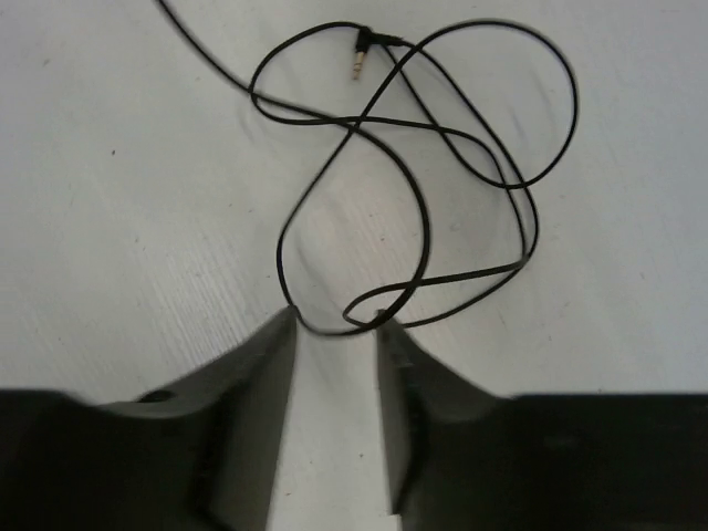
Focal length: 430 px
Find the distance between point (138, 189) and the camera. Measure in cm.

21.7

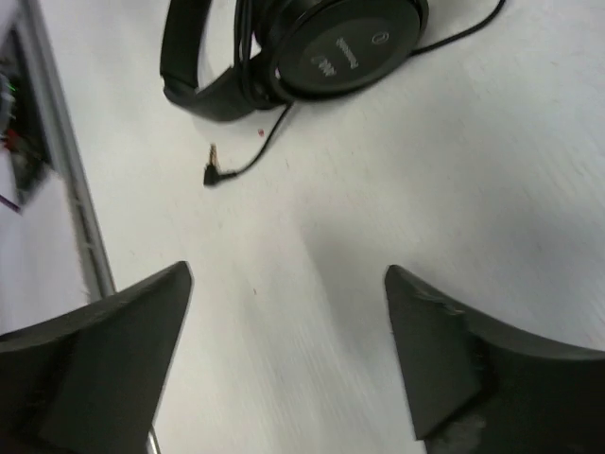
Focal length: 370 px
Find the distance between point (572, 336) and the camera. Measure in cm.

13.8

